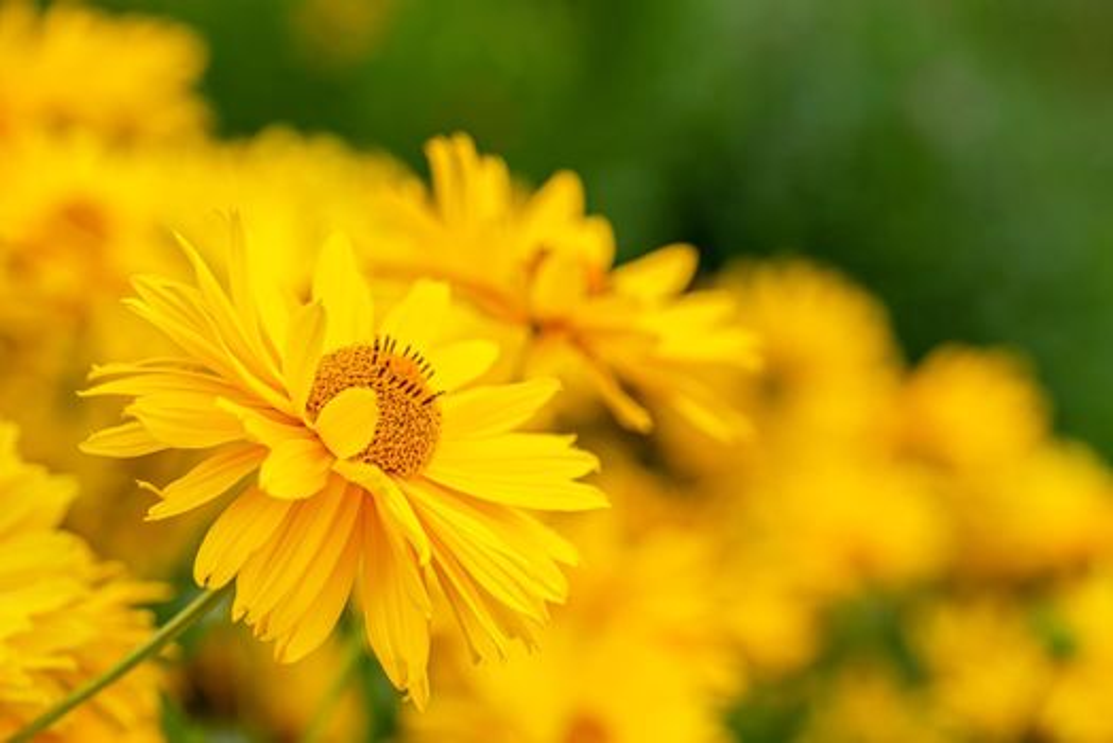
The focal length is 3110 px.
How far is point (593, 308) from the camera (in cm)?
46.4
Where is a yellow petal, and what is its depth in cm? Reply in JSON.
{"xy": [396, 608], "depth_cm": 37.5}
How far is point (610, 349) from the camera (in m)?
0.467
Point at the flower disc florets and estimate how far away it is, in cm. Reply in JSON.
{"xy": [394, 402], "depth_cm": 39.9}
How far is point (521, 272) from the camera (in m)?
0.470
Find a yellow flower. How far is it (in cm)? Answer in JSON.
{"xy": [349, 459], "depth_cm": 38.4}
